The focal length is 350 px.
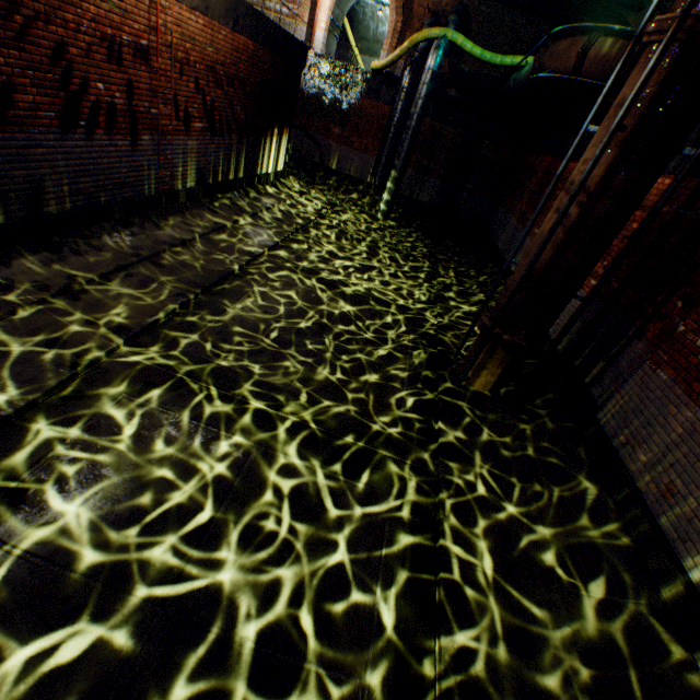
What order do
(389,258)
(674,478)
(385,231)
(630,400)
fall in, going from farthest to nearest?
(385,231), (389,258), (630,400), (674,478)

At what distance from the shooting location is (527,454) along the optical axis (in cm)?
535

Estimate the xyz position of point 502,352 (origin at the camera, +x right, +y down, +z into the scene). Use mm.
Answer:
(2759, 49, 6328)

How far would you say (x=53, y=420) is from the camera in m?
4.02

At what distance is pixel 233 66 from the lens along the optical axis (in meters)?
9.26

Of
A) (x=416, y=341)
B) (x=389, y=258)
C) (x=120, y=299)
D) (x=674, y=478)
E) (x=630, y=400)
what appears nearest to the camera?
(x=674, y=478)

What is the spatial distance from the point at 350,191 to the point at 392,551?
59.3 feet

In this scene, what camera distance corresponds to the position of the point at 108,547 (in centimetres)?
335

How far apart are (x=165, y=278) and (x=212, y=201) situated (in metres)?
4.13

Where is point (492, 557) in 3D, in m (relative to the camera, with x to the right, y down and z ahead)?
(1.65, 2.40, 4.05)

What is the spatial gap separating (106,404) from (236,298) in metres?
3.53

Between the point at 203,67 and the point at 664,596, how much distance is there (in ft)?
40.2

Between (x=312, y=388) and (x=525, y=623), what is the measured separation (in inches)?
157

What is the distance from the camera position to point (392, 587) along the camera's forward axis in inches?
143

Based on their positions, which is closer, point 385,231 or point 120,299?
point 120,299

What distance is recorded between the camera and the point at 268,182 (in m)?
13.4

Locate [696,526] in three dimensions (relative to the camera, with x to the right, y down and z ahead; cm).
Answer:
(372, 190, 376)

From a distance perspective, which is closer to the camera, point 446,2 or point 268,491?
point 268,491

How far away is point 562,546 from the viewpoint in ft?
13.6

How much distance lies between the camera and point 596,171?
15.8 feet

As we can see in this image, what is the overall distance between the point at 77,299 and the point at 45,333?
85 cm

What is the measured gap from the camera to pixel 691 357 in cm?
452

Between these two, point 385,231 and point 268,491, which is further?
point 385,231
